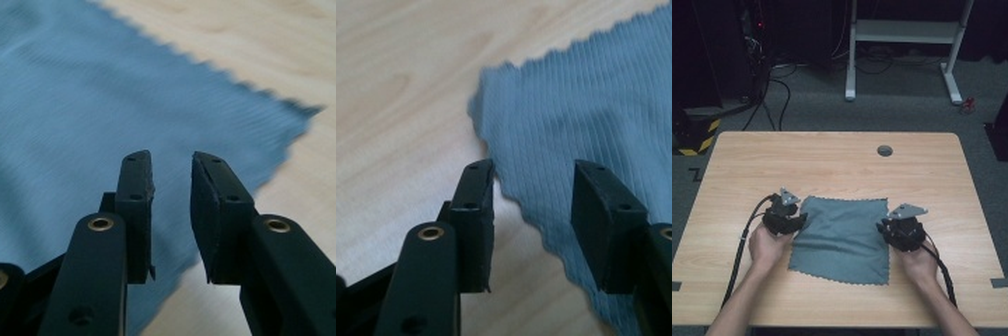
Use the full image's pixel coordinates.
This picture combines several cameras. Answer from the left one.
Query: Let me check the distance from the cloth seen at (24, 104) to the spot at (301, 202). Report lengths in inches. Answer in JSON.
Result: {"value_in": 5.9}
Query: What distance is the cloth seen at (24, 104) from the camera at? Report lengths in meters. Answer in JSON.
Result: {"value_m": 0.161}
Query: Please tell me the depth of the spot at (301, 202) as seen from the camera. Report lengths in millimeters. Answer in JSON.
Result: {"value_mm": 147}
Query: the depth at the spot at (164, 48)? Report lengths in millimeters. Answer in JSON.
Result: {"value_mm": 195}
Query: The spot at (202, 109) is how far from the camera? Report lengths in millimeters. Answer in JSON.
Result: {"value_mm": 171}
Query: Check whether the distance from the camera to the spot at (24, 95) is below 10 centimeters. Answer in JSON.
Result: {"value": false}
